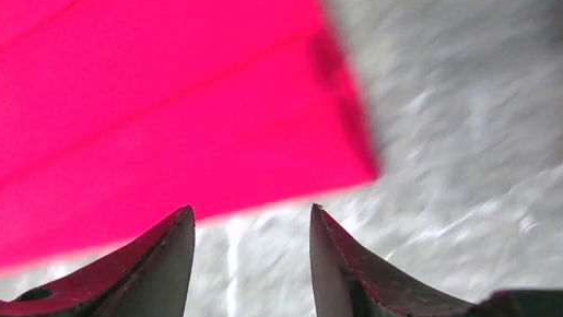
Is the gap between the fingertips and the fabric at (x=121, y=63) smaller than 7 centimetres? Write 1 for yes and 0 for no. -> 0
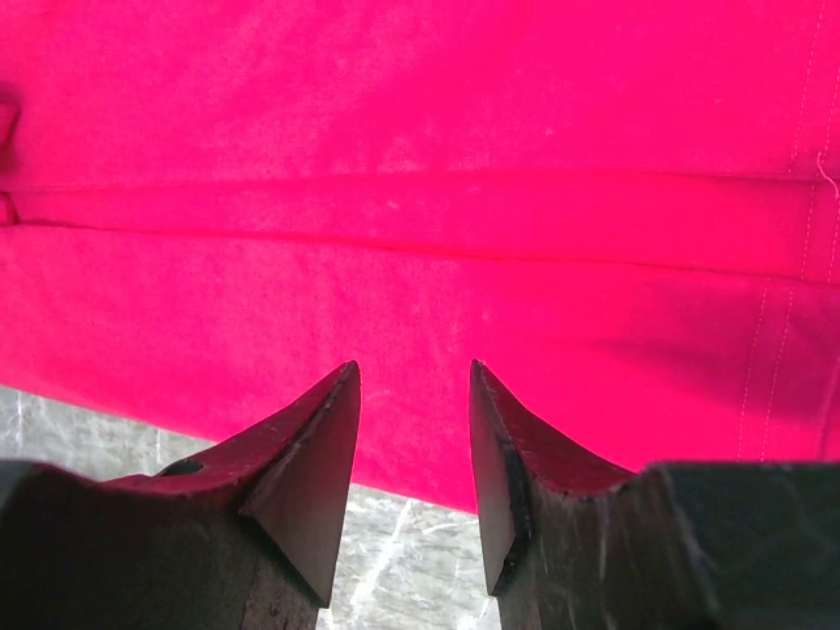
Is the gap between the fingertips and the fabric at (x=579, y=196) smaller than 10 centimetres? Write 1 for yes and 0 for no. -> 1
